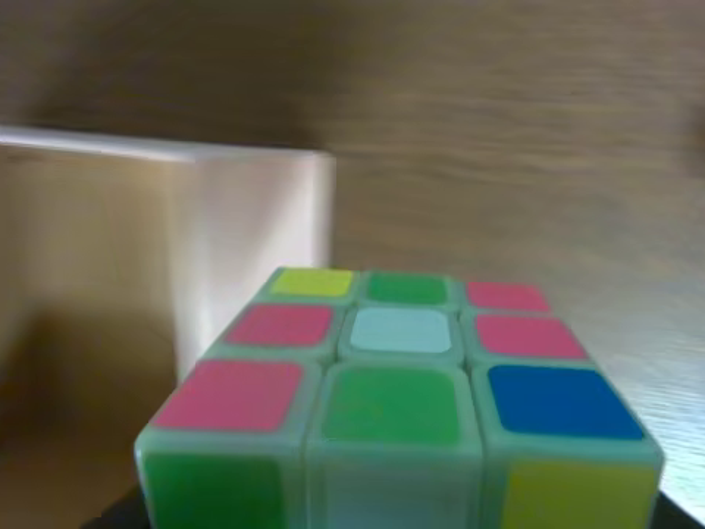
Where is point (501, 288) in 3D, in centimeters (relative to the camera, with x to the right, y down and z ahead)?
(3.3, 0.5, 10.4)

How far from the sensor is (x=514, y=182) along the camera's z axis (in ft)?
0.666

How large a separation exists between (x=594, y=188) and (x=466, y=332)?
0.143 m

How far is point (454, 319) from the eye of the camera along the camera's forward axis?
89 mm

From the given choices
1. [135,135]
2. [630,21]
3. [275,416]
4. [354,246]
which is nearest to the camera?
[275,416]

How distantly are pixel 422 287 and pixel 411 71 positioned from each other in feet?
0.445

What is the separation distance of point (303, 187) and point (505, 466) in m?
0.168

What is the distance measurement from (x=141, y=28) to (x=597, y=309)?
0.833 ft

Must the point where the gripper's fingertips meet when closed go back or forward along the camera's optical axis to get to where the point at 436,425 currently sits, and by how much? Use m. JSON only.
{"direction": "back", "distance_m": 0.034}

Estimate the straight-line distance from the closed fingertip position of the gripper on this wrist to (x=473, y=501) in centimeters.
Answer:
3.9

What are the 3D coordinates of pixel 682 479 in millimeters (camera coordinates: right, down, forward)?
(153, 100, 211)

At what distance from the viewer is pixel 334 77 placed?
0.216 m

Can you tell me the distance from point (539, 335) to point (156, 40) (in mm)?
236

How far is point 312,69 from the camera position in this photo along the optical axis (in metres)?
0.218

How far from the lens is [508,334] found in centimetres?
8.4

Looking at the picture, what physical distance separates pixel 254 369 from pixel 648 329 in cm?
19.3

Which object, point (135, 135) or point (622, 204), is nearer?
point (622, 204)

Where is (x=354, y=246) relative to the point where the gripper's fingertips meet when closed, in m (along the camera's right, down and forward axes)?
(-0.004, -0.043, 0.137)

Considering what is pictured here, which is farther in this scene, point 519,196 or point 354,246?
point 354,246

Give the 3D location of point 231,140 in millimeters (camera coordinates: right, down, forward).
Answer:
(-59, -61, 238)

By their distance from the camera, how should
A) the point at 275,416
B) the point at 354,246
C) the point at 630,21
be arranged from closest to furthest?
1. the point at 275,416
2. the point at 630,21
3. the point at 354,246

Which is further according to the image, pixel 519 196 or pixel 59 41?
pixel 59 41

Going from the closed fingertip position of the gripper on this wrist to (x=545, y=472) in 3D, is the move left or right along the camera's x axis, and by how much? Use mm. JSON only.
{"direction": "right", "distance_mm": 18}

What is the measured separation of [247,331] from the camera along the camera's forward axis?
0.274 ft

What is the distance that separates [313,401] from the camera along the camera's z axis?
0.065 m

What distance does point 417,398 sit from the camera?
66 millimetres

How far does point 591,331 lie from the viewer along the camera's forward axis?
0.682 ft
